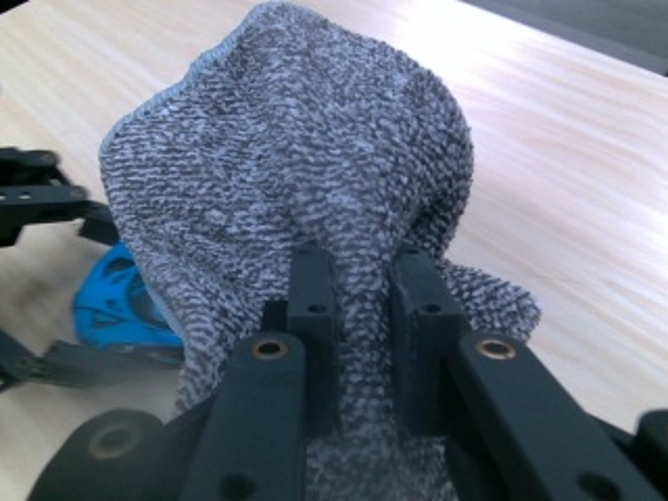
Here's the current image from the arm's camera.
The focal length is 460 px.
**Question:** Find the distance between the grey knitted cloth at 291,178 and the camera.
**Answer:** 100 mm

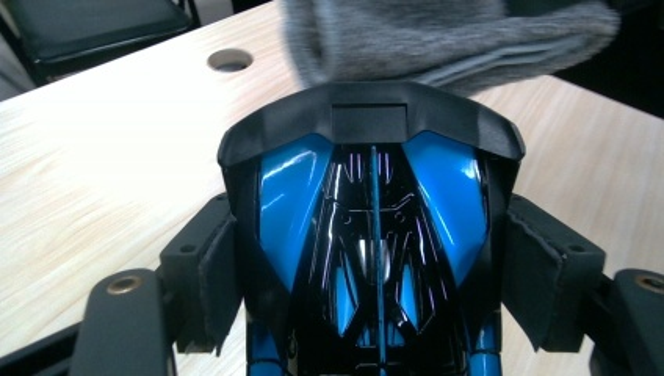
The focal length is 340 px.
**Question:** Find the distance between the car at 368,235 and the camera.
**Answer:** 74 mm

